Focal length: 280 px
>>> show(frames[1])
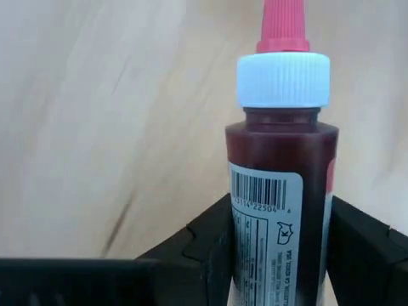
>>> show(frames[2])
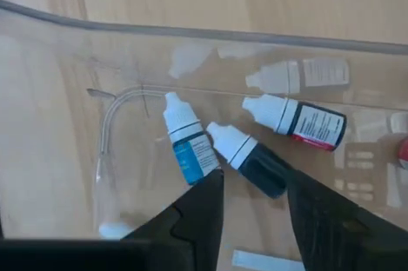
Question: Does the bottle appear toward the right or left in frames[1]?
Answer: Right

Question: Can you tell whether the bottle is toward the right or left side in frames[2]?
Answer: Right

